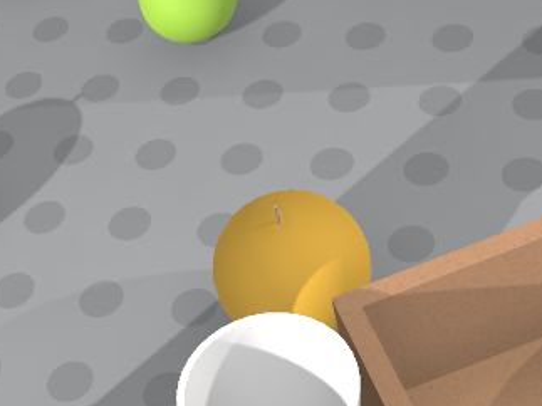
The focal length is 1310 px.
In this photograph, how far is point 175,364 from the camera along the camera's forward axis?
64.1 centimetres

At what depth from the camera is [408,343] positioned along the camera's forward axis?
0.58 metres

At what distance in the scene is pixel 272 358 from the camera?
1.797ft

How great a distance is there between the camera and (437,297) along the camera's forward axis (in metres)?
0.56

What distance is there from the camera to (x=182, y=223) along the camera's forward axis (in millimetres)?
701

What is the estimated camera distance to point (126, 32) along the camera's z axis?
81.4 centimetres
